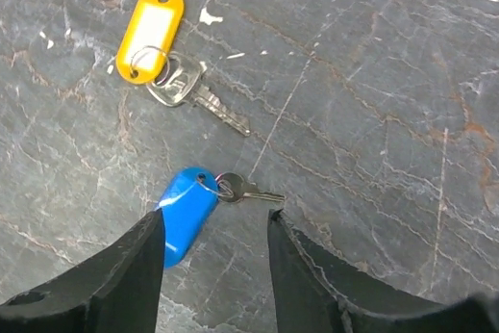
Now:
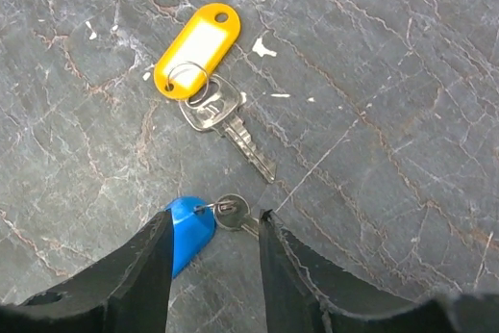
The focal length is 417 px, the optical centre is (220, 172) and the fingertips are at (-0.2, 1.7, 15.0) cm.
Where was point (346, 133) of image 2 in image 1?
[302, 74]
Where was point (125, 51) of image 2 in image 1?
[84, 51]
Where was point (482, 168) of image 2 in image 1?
[426, 75]
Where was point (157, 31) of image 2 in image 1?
[108, 25]
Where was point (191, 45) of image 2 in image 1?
[144, 30]
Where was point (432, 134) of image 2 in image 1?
[376, 56]
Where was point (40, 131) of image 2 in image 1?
[27, 144]
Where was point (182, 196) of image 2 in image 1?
[173, 169]
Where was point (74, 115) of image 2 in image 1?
[54, 122]
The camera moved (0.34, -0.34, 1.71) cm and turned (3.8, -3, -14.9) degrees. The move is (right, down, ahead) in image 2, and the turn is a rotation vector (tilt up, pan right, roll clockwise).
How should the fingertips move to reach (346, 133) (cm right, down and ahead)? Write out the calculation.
Match in image 1: (302, 74)
Lens distortion: small
Without the rotation = (302, 74) rotated by (-3.8, 3, 14.9) degrees = (343, 128)
Shift in y = 128 - 133 = -5 px, too small to triangulate
Depth by eye ≈ 17.5 cm
Right of the camera = (x - centre x) × depth / focal length = (346 - 220) × 17.5 / 417 = 5.3 cm
Down from the camera = (y - centre y) × depth / focal length = (133 - 172) × 17.5 / 417 = -1.6 cm
Offset = (right, down, depth) - fingertips = (5.3, -1.6, 17.5) - (-0.2, 1.7, 15.0) = (5.5, -3.3, 2.5) cm
Between the fingers? no
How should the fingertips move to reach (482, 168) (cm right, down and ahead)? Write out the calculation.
Match in image 1: (426, 75)
Lens distortion: small, but the shift is too small to rely on once the turn is undone
Depth by eye ≈ 17.1 cm
Right of the camera ≈ 10.9 cm
Down from the camera ≈ -0.2 cm
Offset = (right, down, depth) - fingertips = (10.9, -0.2, 17.1) - (-0.2, 1.7, 15.0) = (11.1, -1.9, 2.1) cm
Between the fingers? no
